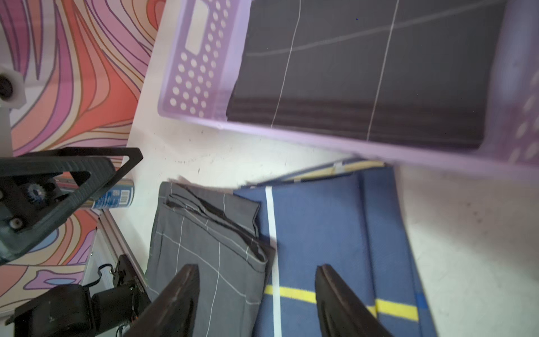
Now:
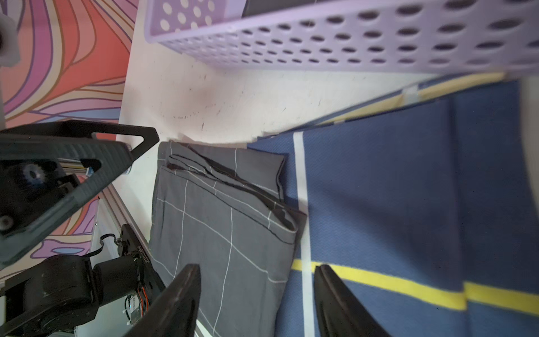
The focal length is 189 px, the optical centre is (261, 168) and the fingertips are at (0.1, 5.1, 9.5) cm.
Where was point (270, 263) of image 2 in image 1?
[248, 288]
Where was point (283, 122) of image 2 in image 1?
[260, 175]
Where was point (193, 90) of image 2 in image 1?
[192, 141]
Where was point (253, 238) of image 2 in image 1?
[235, 267]
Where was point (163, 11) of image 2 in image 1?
[172, 93]
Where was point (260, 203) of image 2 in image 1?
[241, 239]
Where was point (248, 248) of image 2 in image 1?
[231, 276]
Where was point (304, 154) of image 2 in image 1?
[273, 203]
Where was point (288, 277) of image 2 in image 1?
[261, 300]
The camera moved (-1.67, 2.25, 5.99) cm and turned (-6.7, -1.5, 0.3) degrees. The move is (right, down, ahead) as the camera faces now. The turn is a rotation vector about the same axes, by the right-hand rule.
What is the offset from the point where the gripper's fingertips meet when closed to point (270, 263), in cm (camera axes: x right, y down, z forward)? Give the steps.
Match in image 1: (248, 288)
Lens distortion: small
Without the rotation = (248, 288) rotated by (6.7, 1.5, -0.3) degrees = (254, 259)
Parallax in x = 254 − 270 = -16 px
Pixels from centre = 254 − 261 = -7 px
Depth = (focal length × move right − pixels from centre × move ahead) ÷ parallax = (189 × (-1.67) − (-7) × 5.99) ÷ (-16) = (-315.63 − (-41.93)) ÷ (-16) = -273.7 ÷ (-16) = 17.1 cm
Right of the camera ≈ 0.8 cm
Down from the camera ≈ 8.0 cm
From the fingertips = (right, down, depth) − fingertips = (0.8, 8.0, 17.1) − (0.1, 5.1, 9.5) = (0.7, 2.9, 7.6) cm
Is that point where the fingertips would close? no
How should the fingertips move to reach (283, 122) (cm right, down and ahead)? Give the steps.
Match in image 1: (260, 175)
Lens distortion: small, but non-square pixels can throw off triangulation
Depth ≈ 18.7 cm
Right of the camera ≈ 2.2 cm
Down from the camera ≈ -4.3 cm
From the fingertips = (right, down, depth) − fingertips = (2.2, -4.3, 18.7) − (0.1, 5.1, 9.5) = (2.1, -9.4, 9.2) cm
Is that point where the fingertips would close? no
